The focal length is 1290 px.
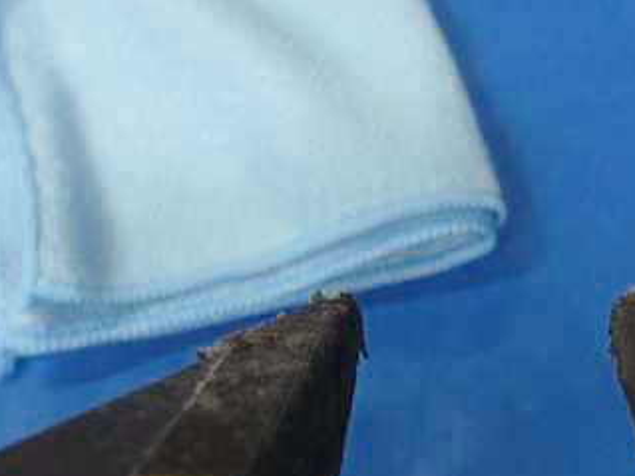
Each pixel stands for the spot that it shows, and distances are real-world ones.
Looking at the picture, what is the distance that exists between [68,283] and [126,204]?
1.22 inches

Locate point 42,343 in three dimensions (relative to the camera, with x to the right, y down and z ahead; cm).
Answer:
(-7.2, 2.8, 34.3)

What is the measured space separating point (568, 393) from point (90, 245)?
134 millimetres

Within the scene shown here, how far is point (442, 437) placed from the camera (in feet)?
1.09

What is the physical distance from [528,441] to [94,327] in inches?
4.64

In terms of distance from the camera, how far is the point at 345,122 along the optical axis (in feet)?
1.20

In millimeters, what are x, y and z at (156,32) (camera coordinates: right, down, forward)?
(-48, -61, 390)

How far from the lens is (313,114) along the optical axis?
0.37 meters

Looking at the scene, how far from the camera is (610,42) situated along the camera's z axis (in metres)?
0.40

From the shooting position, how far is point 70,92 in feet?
1.25

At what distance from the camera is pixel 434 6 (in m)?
0.41

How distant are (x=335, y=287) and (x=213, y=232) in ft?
0.12

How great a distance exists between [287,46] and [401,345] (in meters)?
0.10

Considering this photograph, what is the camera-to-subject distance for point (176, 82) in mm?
381

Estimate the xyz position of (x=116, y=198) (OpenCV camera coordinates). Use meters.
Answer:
(-0.056, -0.011, 0.363)

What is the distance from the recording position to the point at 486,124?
0.39 meters

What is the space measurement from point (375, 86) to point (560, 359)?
96mm

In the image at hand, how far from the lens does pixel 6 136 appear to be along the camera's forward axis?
14.58 inches
